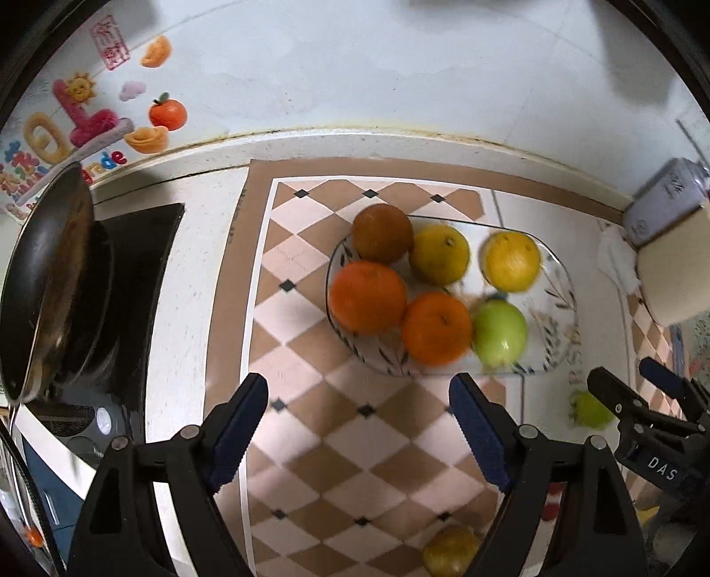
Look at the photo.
Input: Which is closest to the camera between the brown-and-cream checkered mat near column 337, row 444 and point column 487, row 181? Answer in a sentence.
Output: Between the brown-and-cream checkered mat near column 337, row 444 and point column 487, row 181, the one closer to the camera is the brown-and-cream checkered mat near column 337, row 444.
Input: Looking at this photo, what's the depth of point column 254, row 210, in mm? Answer in a sentence.
Output: The photo places point column 254, row 210 at a depth of 302 millimeters.
Input: what's the real distance point column 558, row 159 to the brown-and-cream checkered mat near column 337, row 444
In mm, please. Answer in a sentence.
Output: The straight-line distance between point column 558, row 159 and the brown-and-cream checkered mat near column 337, row 444 is 472 millimeters.
Input: Who's closer to the camera, point column 558, row 159 or point column 334, row 429? Answer in a sentence.
Output: Comparing how far point column 558, row 159 and point column 334, row 429 are from the camera, the nearer is point column 334, row 429.
